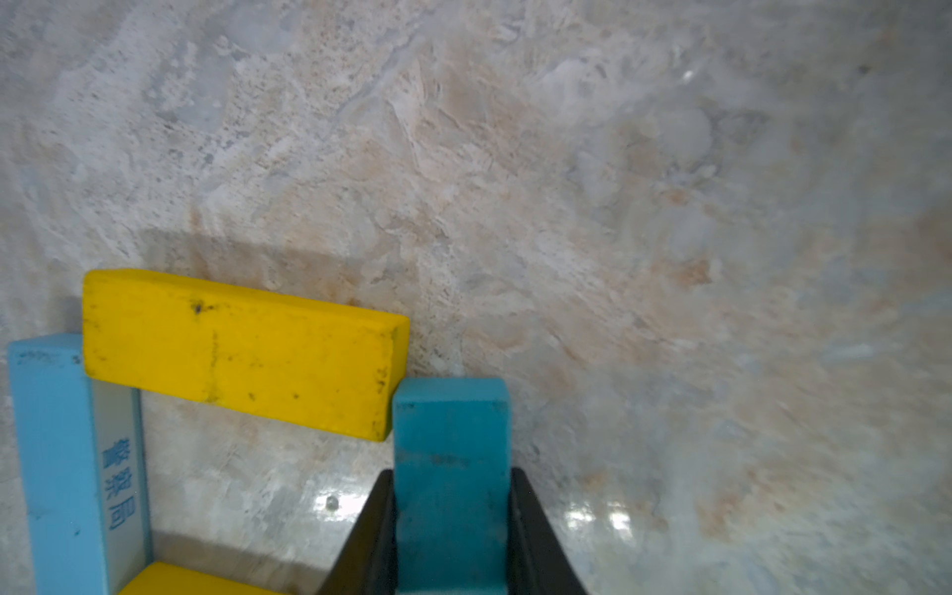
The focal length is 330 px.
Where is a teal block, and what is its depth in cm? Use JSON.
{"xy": [449, 422], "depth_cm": 7.9}
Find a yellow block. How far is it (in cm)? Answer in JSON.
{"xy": [241, 350], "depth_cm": 8.8}
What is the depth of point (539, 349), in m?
0.093
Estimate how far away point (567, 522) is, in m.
0.097
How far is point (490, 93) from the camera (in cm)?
8.8
